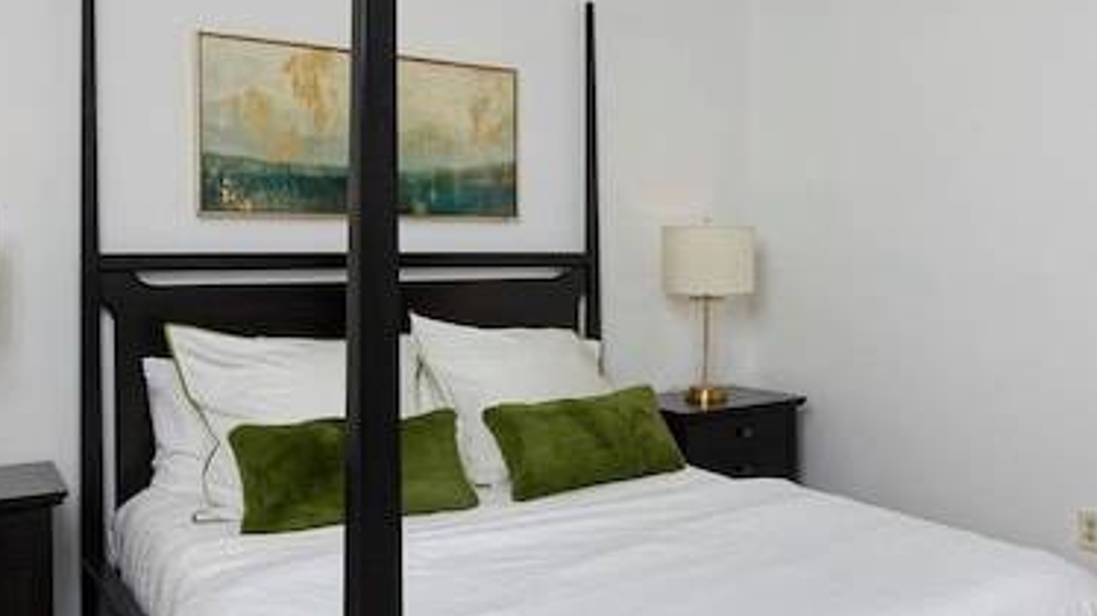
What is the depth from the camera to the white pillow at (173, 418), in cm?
273.8
